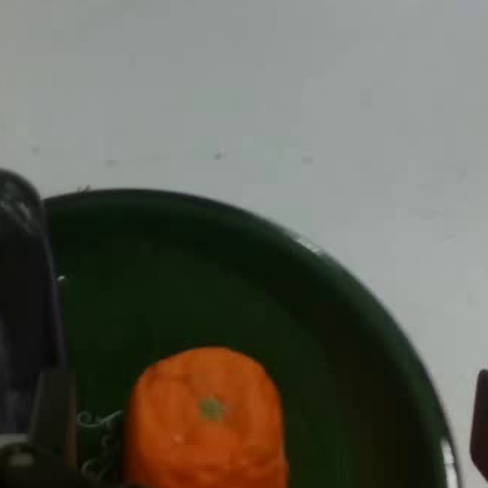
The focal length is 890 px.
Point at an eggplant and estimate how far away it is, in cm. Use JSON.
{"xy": [2, 291], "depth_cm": 30.8}
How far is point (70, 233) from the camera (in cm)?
35.4
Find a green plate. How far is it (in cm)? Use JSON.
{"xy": [346, 319], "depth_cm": 32.7}
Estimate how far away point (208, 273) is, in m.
0.354
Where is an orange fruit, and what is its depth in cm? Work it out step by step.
Position in the image: (209, 436)
Edges: (126, 443), (284, 443)
Apparent size = 284 - 126 = 158 px
Physical size ≈ 5.0 cm
Distance from the camera = focal length · physical size / apparent size = 890 · 5.0 / 158 = 28.2 cm
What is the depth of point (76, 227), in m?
0.354
